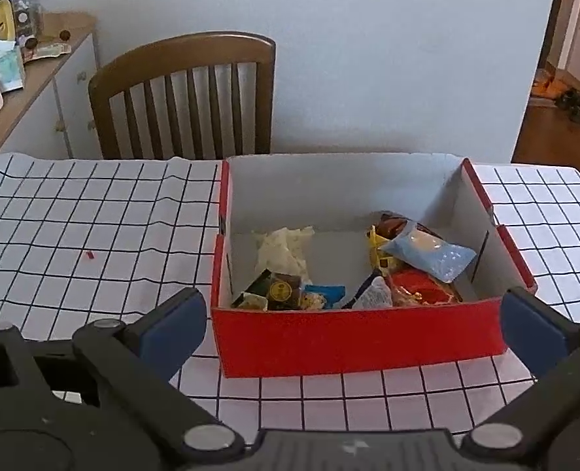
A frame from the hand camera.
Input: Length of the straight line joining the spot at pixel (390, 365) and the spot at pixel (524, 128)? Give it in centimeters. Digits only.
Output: 237.6
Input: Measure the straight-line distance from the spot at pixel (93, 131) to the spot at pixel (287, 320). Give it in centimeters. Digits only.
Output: 97.4
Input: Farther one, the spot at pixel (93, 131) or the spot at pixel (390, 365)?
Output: spot at pixel (93, 131)
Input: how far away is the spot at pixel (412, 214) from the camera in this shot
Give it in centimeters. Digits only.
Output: 59.3
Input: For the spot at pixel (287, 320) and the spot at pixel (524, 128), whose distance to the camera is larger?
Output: spot at pixel (524, 128)
